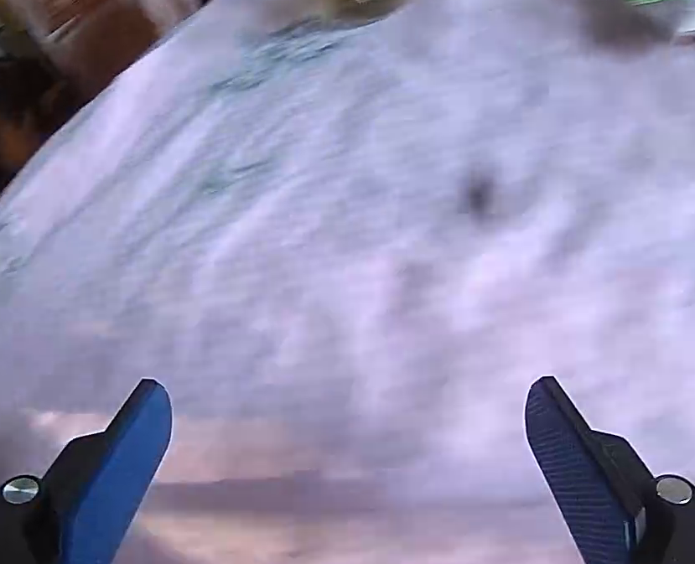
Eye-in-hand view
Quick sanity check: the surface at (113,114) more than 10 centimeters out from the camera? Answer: Yes.
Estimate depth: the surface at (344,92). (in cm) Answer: 28.9 centimeters.
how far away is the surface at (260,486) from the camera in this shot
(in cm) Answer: 17.1 centimeters.
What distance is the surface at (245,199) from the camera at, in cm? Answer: 26.0 centimeters.
